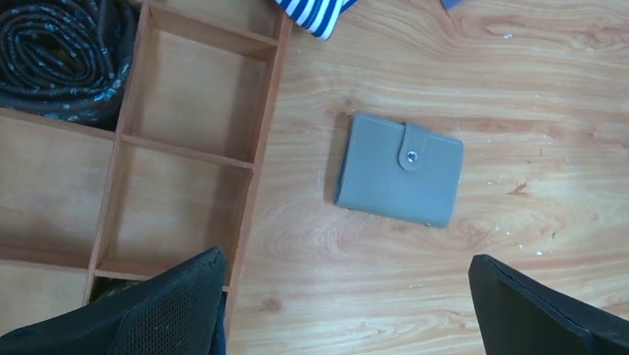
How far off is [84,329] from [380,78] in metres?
0.322

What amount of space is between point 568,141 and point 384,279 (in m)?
0.247

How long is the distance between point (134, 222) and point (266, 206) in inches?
3.73

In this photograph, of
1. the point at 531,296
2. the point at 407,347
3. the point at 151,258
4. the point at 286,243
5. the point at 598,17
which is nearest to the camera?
the point at 531,296

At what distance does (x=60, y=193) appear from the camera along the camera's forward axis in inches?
11.71

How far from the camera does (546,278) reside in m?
0.412

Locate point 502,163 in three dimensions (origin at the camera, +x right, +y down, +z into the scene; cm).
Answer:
(18.4, -1.3, 39.7)

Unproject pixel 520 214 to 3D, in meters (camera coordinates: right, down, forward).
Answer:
(0.206, 0.037, 0.403)

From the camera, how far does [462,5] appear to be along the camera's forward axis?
1.264 feet

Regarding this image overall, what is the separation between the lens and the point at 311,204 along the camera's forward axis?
34.6 centimetres

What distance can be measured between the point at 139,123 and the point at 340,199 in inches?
6.15

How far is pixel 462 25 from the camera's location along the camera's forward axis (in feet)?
1.263

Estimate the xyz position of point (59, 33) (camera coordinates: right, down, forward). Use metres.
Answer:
(-0.153, -0.086, 0.270)

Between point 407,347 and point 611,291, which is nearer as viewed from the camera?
point 407,347

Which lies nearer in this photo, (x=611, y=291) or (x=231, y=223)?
(x=231, y=223)

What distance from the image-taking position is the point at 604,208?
434 mm

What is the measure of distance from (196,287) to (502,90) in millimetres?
370

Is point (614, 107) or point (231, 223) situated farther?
point (614, 107)

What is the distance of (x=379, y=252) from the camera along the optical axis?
0.362 meters

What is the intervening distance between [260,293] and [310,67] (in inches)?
7.30

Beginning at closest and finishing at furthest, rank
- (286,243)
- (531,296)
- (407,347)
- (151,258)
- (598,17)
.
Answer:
(531,296) → (151,258) → (286,243) → (407,347) → (598,17)

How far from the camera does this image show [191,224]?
1.048 ft

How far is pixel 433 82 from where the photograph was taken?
0.377m
